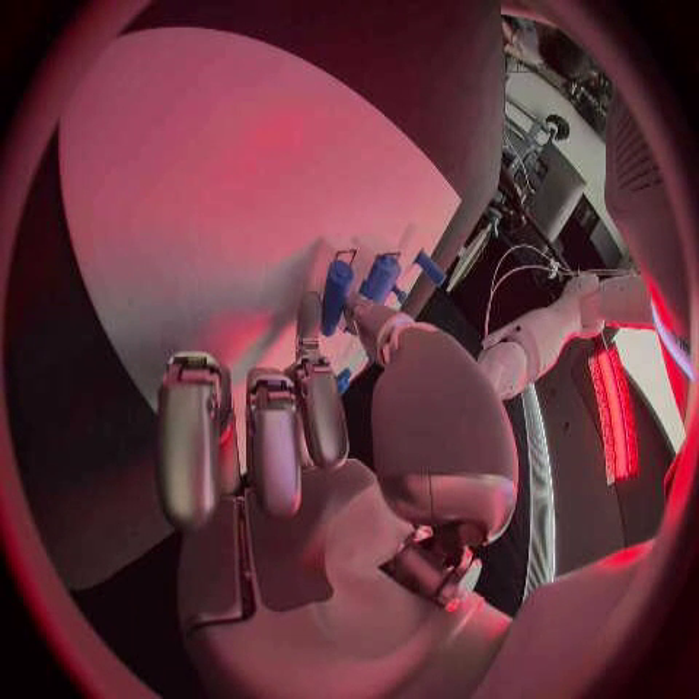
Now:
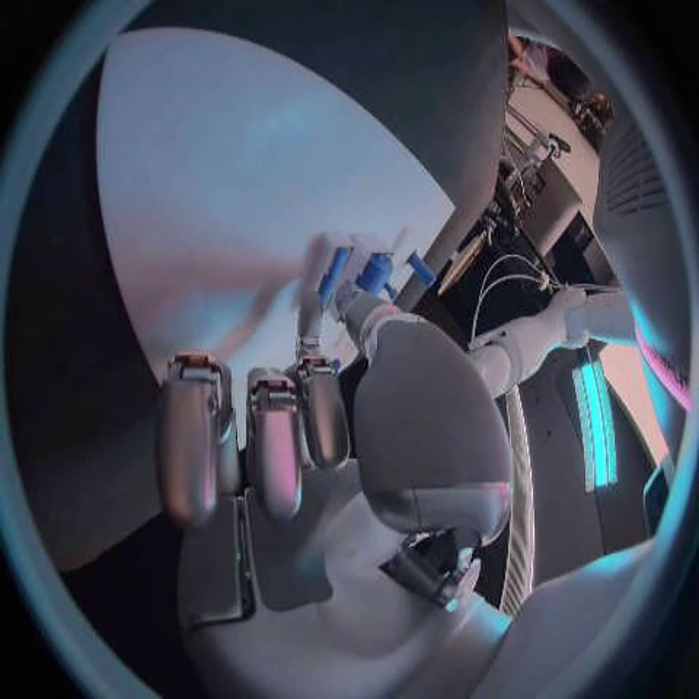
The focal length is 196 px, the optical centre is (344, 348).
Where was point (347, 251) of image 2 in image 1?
[349, 254]
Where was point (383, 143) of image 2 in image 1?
[381, 133]
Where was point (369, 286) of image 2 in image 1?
[375, 292]
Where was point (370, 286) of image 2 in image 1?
[377, 291]
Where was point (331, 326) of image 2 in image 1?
[337, 336]
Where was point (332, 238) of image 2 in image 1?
[332, 241]
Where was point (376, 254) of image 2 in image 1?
[381, 255]
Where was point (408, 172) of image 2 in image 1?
[410, 165]
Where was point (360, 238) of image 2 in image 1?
[363, 239]
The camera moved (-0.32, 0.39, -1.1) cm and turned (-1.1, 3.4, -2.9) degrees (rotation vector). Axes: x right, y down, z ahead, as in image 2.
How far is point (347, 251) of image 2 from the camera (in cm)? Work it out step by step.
In image 1: (349, 254)
Lens distortion: too large to triangulate
Depth by eye ~ 12.5 cm
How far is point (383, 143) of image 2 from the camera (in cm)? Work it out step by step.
In image 1: (381, 133)
Lens distortion: too large to triangulate
Depth by eye ~ 9.4 cm
